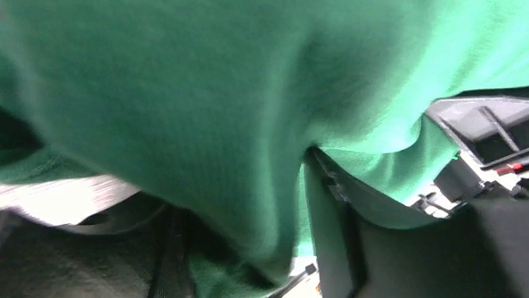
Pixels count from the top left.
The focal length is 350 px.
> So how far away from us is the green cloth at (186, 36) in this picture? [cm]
8.0 centimetres
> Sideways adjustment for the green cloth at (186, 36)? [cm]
left 1.5 centimetres
